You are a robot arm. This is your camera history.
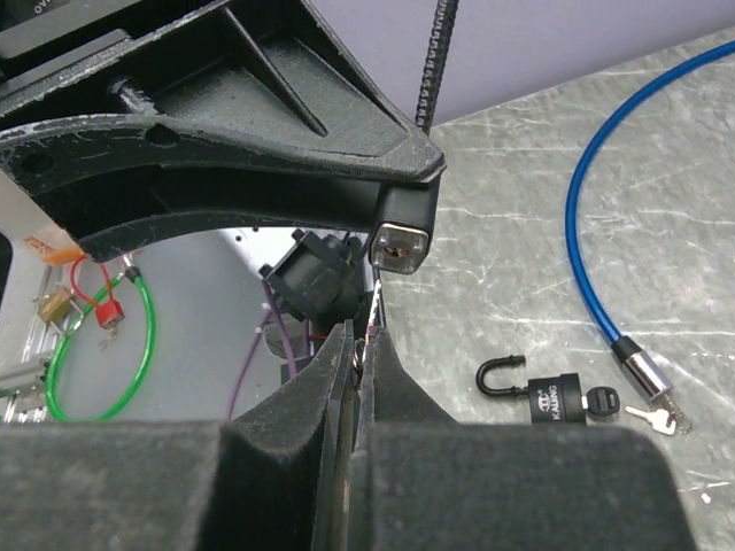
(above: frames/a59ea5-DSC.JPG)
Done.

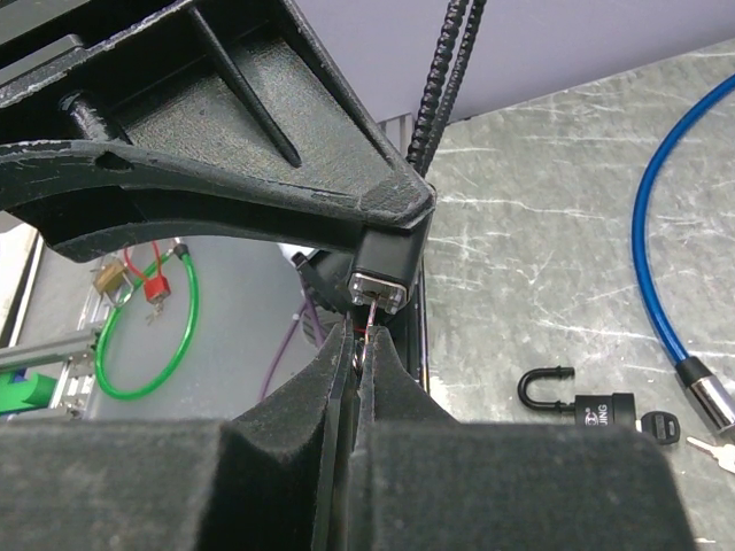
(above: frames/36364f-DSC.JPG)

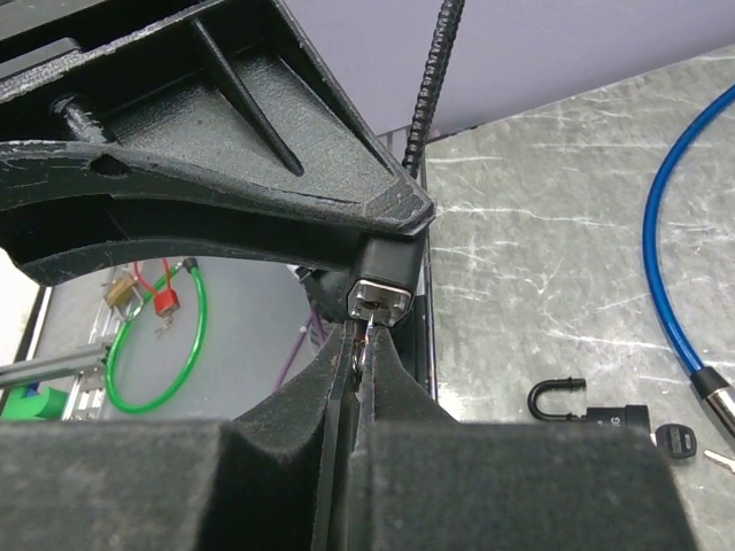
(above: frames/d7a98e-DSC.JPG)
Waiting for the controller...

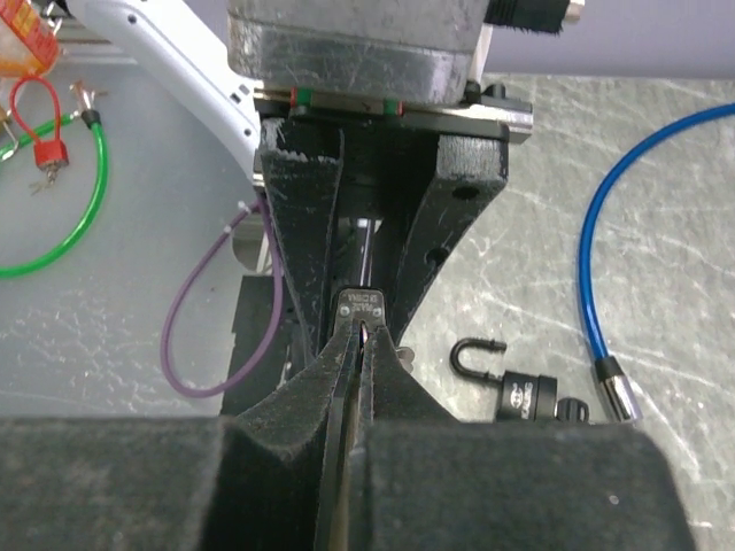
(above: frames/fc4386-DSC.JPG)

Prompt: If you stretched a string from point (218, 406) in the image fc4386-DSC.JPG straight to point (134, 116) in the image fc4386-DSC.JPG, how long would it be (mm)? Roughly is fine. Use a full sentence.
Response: The direct distance between point (218, 406) in the image fc4386-DSC.JPG and point (134, 116) in the image fc4386-DSC.JPG works out to 407 millimetres.

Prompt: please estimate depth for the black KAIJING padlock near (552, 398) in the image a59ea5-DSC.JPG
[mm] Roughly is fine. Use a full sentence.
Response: The range from the camera to the black KAIJING padlock near (552, 398) in the image a59ea5-DSC.JPG is 456 millimetres.

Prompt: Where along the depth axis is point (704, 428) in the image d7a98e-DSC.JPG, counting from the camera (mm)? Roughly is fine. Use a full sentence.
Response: Point (704, 428) in the image d7a98e-DSC.JPG is at a depth of 390 millimetres.

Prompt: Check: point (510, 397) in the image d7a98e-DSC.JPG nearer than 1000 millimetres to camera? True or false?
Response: true

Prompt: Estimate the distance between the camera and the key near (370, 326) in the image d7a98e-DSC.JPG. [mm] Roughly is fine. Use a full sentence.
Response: The distance between the camera and the key near (370, 326) in the image d7a98e-DSC.JPG comes out to 139 millimetres.

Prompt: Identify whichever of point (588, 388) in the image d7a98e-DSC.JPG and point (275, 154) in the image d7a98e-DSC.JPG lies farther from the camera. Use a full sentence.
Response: Looking at point (588, 388) in the image d7a98e-DSC.JPG and point (275, 154) in the image d7a98e-DSC.JPG, the one further back is point (588, 388) in the image d7a98e-DSC.JPG.

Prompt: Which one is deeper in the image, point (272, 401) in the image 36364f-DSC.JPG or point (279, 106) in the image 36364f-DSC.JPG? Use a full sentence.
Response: Of point (279, 106) in the image 36364f-DSC.JPG and point (272, 401) in the image 36364f-DSC.JPG, the more remote from the camera is point (279, 106) in the image 36364f-DSC.JPG.

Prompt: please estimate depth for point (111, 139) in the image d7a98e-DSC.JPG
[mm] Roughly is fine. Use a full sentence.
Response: Along the camera's viewing axis, point (111, 139) in the image d7a98e-DSC.JPG is 122 millimetres out.

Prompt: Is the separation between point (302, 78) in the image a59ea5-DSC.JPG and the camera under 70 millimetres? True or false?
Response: false

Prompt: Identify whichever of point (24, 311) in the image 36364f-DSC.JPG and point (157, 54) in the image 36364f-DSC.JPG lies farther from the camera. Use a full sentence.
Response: Between point (24, 311) in the image 36364f-DSC.JPG and point (157, 54) in the image 36364f-DSC.JPG, the more distant from the lens is point (24, 311) in the image 36364f-DSC.JPG.

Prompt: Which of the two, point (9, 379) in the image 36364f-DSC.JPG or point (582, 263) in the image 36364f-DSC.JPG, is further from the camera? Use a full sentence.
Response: Of point (9, 379) in the image 36364f-DSC.JPG and point (582, 263) in the image 36364f-DSC.JPG, the camera is farther from point (9, 379) in the image 36364f-DSC.JPG.

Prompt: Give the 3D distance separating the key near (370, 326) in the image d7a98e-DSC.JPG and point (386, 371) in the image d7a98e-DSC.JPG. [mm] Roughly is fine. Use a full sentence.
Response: In the real scene, the key near (370, 326) in the image d7a98e-DSC.JPG and point (386, 371) in the image d7a98e-DSC.JPG are separated by 36 millimetres, point to point.

